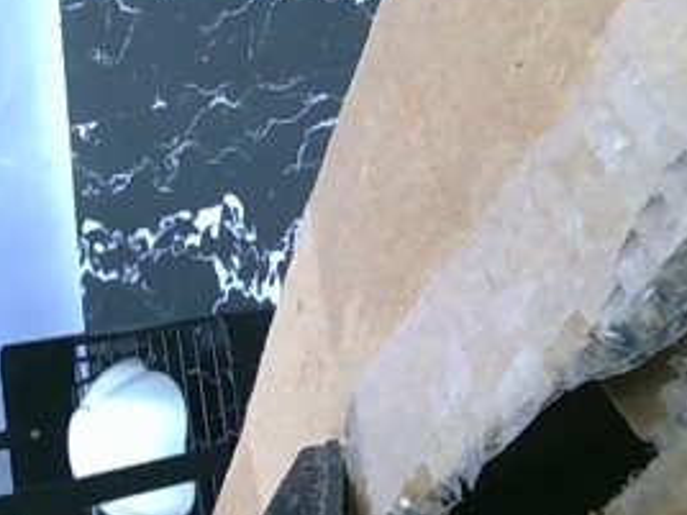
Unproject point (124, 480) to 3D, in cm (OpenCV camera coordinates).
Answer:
(-8.5, 8.7, 38.5)

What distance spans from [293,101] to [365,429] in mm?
376

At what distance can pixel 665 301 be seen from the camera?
104 mm

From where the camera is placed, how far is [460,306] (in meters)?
0.126

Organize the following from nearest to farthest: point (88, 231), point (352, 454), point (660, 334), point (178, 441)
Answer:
point (660, 334) < point (352, 454) < point (178, 441) < point (88, 231)

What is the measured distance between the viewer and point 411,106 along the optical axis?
14.8cm

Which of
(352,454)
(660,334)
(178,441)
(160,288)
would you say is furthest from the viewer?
(160,288)

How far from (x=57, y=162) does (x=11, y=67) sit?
7.0 cm

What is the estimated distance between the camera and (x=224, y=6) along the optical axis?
53.4cm

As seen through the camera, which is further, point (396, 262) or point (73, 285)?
point (73, 285)

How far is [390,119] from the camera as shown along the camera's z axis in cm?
15.2

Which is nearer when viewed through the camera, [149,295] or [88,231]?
[149,295]

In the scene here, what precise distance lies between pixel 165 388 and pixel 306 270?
15.69 inches

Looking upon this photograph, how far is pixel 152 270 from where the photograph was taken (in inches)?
24.38

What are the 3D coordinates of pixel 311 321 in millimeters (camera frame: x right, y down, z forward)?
(-5, 11, 162)

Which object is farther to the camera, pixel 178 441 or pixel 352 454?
pixel 178 441

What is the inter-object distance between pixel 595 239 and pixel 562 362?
0.56 inches

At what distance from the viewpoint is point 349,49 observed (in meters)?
0.456

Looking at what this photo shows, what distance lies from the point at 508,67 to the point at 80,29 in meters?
0.591

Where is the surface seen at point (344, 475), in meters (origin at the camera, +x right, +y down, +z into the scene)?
(0.000, 0.028, 0.125)

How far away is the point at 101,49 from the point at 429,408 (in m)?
0.577

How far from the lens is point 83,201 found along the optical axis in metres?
0.690

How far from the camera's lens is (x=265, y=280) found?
523 mm
